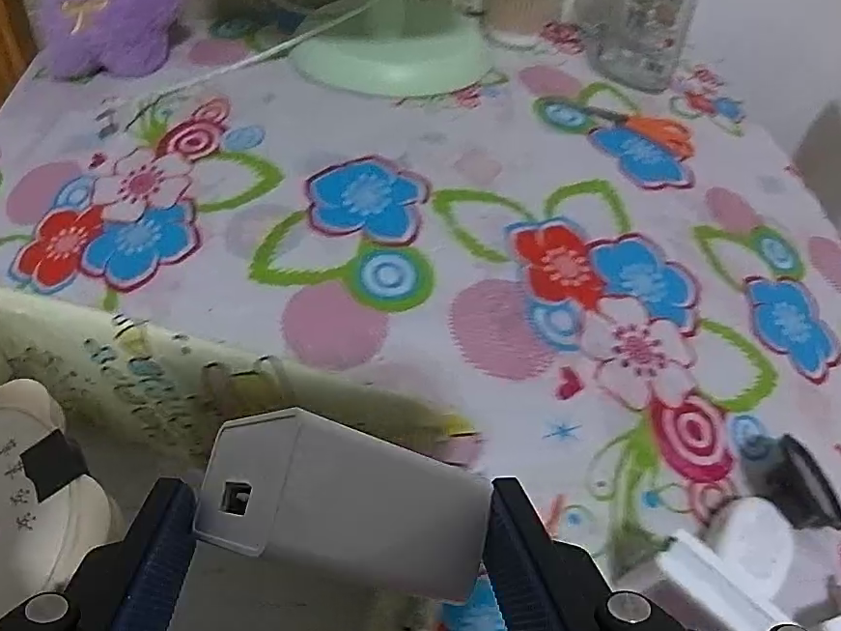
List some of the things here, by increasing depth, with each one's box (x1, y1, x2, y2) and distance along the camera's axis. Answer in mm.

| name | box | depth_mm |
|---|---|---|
| small white box | [195, 409, 491, 603] | 95 |
| white round lid | [707, 497, 796, 599] | 209 |

